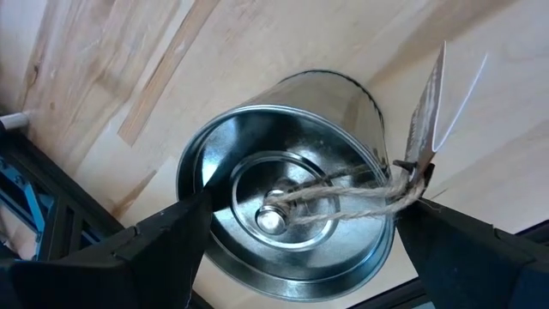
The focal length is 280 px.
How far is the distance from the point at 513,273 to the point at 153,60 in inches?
8.08

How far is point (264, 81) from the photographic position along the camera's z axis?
17.1cm

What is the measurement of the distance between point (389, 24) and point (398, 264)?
6.17 inches

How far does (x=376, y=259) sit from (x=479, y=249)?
0.040m

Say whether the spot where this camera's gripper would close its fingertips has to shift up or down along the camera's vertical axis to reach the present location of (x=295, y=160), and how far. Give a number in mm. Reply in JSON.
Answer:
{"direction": "up", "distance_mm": 18}

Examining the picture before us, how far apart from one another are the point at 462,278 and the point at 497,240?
0.043 feet

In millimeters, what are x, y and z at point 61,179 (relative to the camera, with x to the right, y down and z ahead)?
(-201, 21, 257)

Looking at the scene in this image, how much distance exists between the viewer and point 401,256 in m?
0.192

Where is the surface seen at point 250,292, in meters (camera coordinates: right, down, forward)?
(-0.024, 0.124, 0.254)

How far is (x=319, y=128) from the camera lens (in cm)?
8.7

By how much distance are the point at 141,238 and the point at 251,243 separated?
0.056 meters

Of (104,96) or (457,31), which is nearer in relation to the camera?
(457,31)

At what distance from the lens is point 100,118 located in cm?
22.2

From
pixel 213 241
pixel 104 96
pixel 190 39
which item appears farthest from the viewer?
pixel 104 96

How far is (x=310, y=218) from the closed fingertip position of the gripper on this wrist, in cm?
1.2

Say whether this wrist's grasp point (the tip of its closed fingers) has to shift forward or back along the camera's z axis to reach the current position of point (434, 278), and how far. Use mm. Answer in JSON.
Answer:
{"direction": "back", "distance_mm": 29}

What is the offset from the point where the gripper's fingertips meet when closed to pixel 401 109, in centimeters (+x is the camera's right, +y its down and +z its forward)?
(5.9, -4.6, 4.5)

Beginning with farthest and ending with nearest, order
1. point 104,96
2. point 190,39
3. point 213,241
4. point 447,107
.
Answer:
point 104,96, point 190,39, point 447,107, point 213,241

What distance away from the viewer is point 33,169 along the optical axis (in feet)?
0.813

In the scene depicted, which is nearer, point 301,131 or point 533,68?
point 301,131

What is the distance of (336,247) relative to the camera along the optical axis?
105mm

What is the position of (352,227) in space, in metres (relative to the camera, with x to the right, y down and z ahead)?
(0.027, 0.025, 0.099)

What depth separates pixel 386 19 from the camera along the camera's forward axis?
0.139 meters

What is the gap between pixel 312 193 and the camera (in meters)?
0.096

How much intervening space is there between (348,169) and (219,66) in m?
0.120

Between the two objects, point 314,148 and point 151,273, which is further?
point 314,148

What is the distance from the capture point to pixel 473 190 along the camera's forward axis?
0.161m
